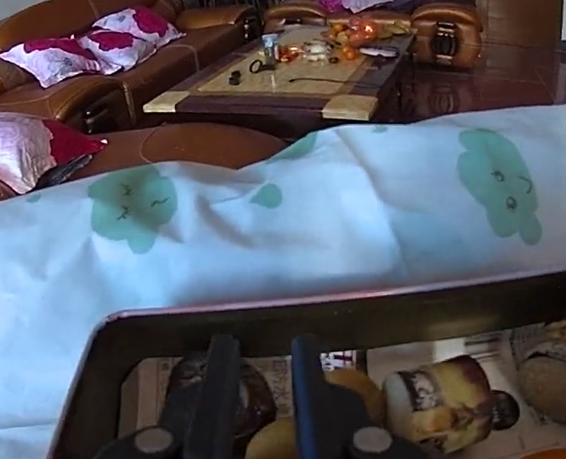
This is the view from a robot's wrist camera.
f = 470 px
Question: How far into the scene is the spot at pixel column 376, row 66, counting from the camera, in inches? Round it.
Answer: 65 inches

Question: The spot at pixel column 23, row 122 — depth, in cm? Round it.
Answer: 116 centimeters

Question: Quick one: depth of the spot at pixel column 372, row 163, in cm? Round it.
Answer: 22 centimeters

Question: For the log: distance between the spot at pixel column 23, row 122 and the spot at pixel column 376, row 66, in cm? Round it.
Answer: 123 centimeters

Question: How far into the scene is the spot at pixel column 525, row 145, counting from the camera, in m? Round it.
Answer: 0.22 meters

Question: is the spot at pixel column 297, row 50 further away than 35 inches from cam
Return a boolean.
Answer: true

